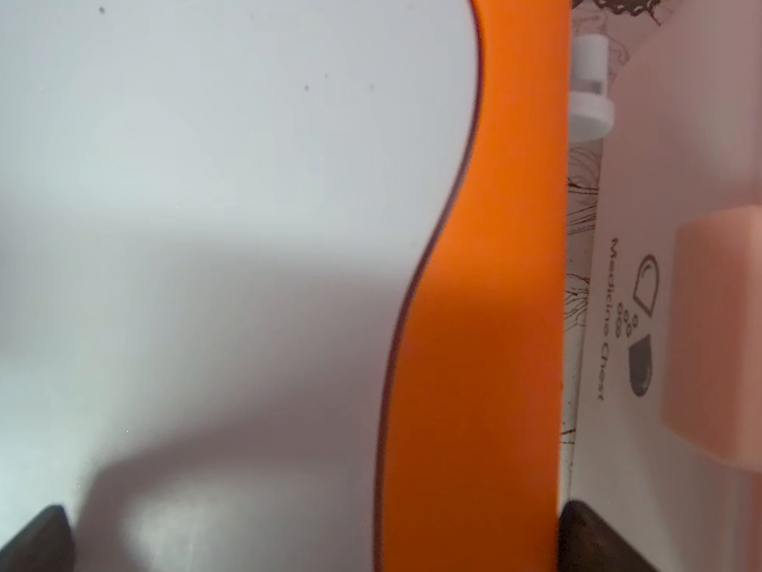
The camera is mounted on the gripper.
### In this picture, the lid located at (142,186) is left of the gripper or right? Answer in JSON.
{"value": "left"}

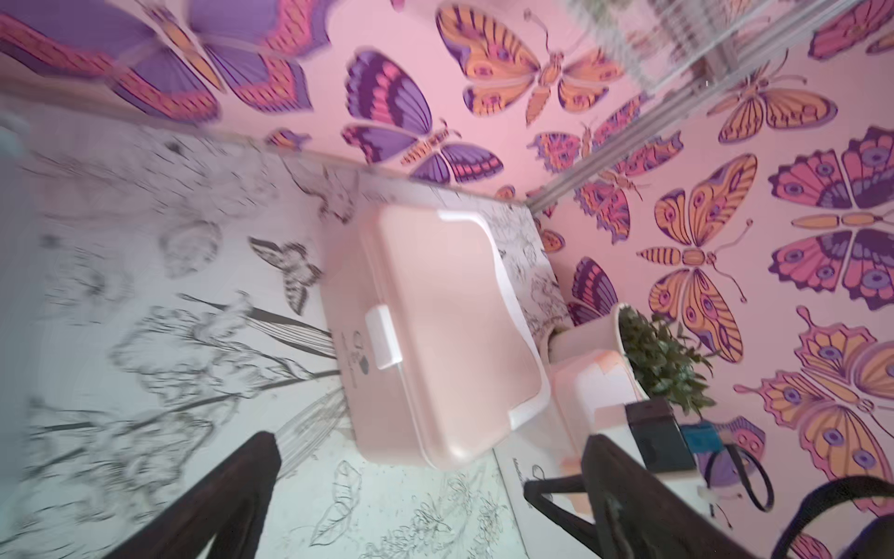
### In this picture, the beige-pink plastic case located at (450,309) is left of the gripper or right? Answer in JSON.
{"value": "right"}

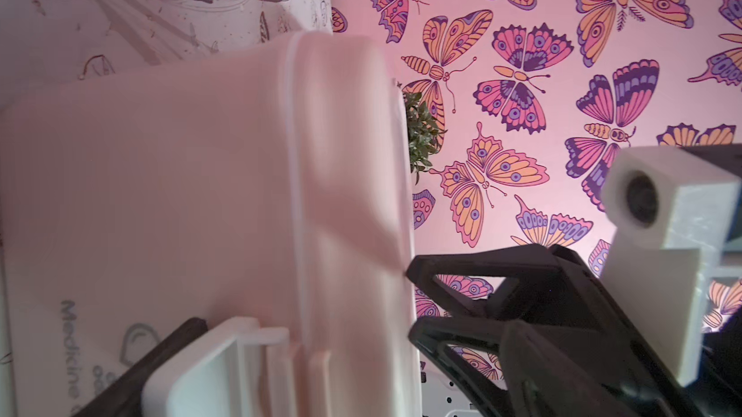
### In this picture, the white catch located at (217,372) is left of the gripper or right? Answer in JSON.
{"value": "left"}

